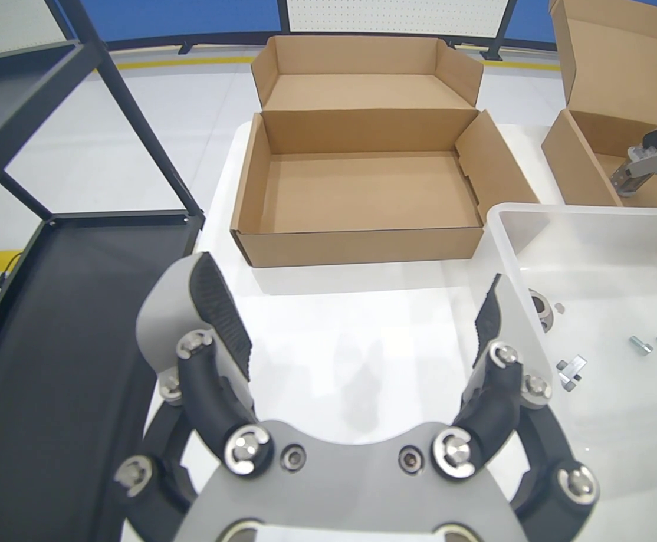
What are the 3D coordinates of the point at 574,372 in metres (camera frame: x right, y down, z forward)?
(0.230, 0.095, 0.246)

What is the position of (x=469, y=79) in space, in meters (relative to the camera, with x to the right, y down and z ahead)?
(0.215, -0.292, 0.404)

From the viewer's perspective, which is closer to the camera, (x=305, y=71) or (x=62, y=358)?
(x=62, y=358)

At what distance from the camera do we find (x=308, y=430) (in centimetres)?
24.8

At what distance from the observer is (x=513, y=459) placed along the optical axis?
0.752ft

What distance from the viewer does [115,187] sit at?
3.747 feet

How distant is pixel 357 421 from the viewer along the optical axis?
0.819ft

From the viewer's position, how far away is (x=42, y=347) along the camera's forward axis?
1.418ft

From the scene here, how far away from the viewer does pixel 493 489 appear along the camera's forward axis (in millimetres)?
55

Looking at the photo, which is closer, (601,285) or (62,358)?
(601,285)

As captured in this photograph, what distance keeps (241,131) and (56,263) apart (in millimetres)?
432

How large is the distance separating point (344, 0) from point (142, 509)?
6.720 feet

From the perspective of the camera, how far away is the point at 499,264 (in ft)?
0.757

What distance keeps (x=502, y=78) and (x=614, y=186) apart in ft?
5.491

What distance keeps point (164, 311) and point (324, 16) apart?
6.579 feet

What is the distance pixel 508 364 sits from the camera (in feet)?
0.259

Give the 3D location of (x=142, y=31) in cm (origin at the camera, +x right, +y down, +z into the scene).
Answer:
(-107.7, -137.5, 151.4)

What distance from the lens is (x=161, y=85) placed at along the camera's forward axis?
153.9 centimetres

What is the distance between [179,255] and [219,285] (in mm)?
480

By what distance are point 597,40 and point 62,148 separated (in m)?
1.954

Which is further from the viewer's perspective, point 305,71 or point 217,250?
point 305,71

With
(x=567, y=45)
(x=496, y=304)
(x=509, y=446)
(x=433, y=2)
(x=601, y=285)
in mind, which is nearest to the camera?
(x=496, y=304)

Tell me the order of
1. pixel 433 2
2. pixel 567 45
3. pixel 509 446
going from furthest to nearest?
1. pixel 433 2
2. pixel 567 45
3. pixel 509 446
